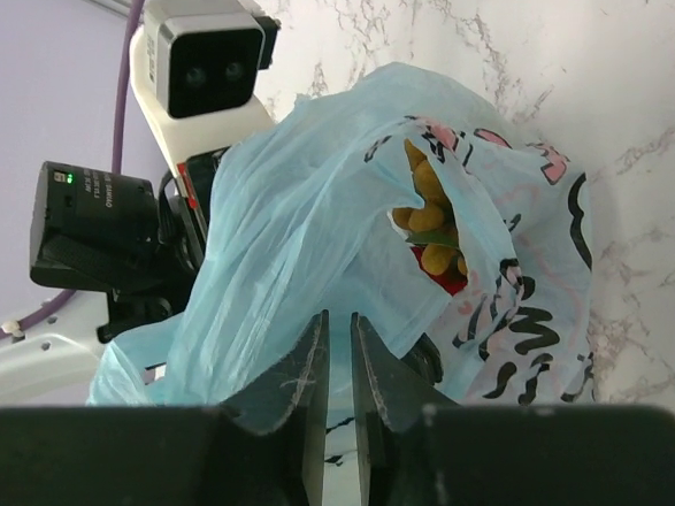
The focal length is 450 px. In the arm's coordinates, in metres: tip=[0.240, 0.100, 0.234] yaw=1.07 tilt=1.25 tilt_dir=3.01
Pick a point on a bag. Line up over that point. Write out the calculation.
Bag: pixel (305, 243)
Where the gripper would land: (425, 330)
Error right in the image ≈ -0.006 m
Error up in the image ≈ 0.028 m
Image right, in the arm's axes = (cos(yaw), sin(yaw)) = (cos(1.07), sin(1.07)) = (0.480, 0.877)
Image up, in the arm's axes = (-sin(yaw), cos(yaw)) = (-0.877, 0.480)
Move = error right × image right + error up × image up = -0.006 × (0.480, 0.877) + 0.028 × (-0.877, 0.480) = (-0.027, 0.008) m
Goal = tip + move = (0.240, 0.100) + (-0.027, 0.008) = (0.213, 0.108) m
Distance to move = √((-0.027)² + 0.008²) = 0.028 m
Lined up before the move (within 0.02 m)? 0.028 ≥ 0.02, so no
